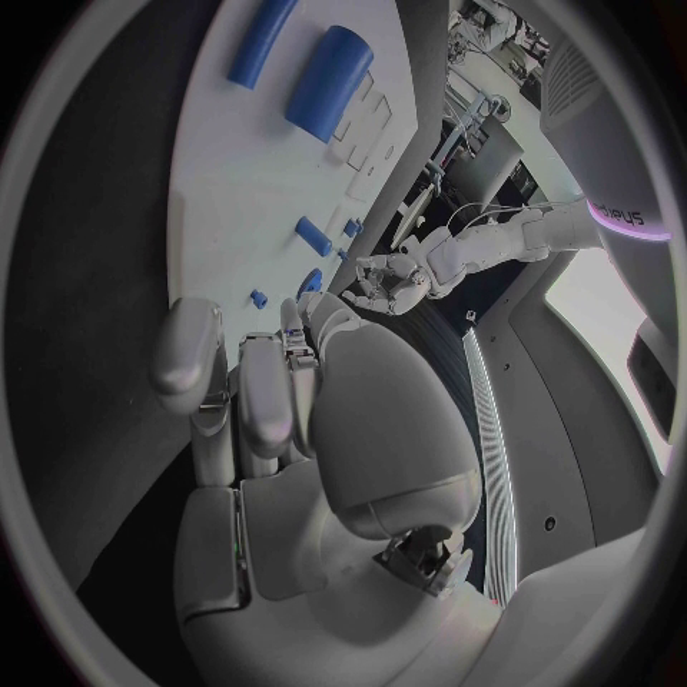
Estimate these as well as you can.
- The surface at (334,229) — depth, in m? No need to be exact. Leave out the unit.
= 0.27
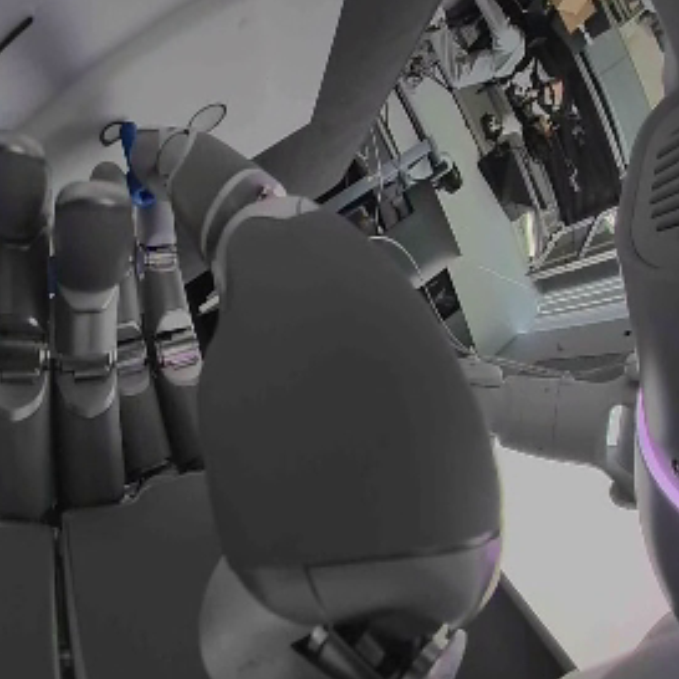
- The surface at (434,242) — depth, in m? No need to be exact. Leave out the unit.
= 1.52
